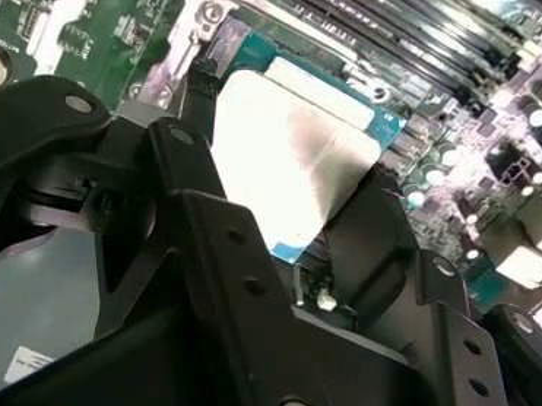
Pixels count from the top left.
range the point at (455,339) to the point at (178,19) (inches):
7
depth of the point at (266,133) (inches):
6
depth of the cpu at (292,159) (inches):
6
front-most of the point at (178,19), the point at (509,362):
point at (509,362)
